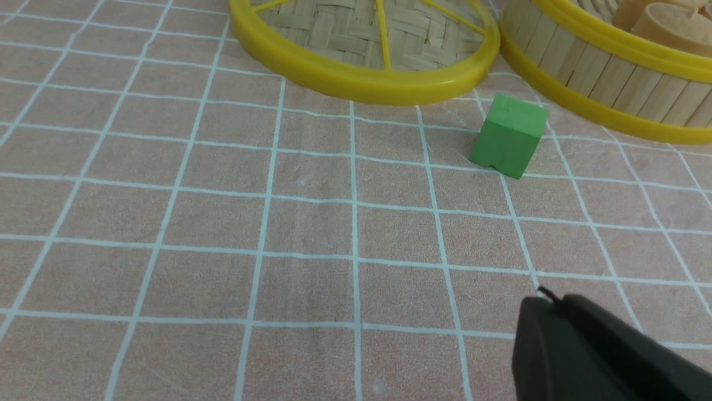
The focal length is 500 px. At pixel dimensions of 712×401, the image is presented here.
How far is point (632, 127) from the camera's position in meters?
0.372

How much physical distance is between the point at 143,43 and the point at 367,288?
238mm

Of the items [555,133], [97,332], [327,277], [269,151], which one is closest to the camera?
[97,332]

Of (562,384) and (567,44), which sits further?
(567,44)

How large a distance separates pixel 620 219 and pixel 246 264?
22.5 centimetres

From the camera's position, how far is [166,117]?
0.298m

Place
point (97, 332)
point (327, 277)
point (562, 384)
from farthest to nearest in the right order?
point (327, 277), point (97, 332), point (562, 384)

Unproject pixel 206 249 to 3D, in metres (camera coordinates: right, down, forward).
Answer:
(-0.072, 0.020, 0.239)

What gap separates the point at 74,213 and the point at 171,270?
0.190ft

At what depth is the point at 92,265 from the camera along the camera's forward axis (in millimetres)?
223

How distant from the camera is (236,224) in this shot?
9.93 inches

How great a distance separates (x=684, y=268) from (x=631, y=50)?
15.0cm

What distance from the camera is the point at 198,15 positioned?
38.2 cm

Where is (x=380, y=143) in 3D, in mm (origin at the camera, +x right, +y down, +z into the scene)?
(14, -40, 317)

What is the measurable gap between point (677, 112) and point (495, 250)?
19.9cm

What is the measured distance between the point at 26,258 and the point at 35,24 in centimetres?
20.2

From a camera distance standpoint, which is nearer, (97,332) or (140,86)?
(97,332)

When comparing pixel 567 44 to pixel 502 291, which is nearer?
pixel 502 291

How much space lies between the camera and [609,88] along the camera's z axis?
1.193 ft

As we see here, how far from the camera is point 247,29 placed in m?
0.347

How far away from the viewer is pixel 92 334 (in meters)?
0.202

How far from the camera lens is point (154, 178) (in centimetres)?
26.4

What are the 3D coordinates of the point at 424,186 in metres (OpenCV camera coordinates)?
(0.039, -0.012, 0.296)
